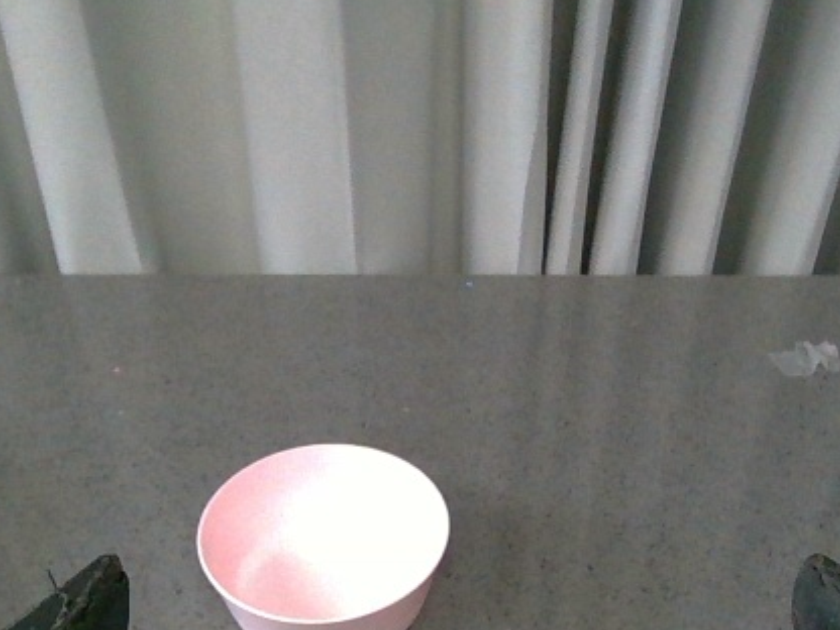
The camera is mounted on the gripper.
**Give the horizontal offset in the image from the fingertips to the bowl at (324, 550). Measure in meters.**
left 0.047 meters

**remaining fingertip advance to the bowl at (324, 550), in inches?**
about 10.1 inches

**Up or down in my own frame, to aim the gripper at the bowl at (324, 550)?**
down

